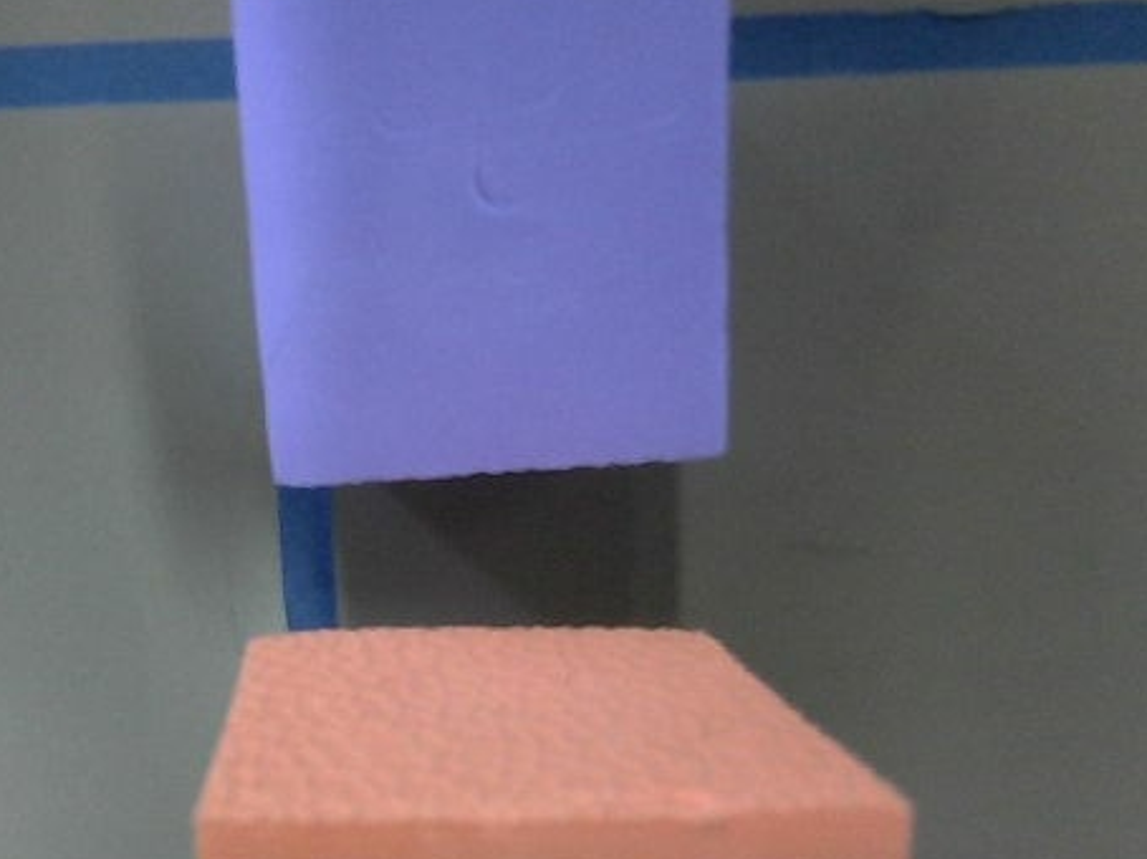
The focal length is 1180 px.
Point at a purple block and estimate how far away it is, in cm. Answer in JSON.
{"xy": [488, 142], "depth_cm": 14.1}
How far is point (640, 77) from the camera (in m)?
0.139
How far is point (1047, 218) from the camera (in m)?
0.200
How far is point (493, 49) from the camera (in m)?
0.139
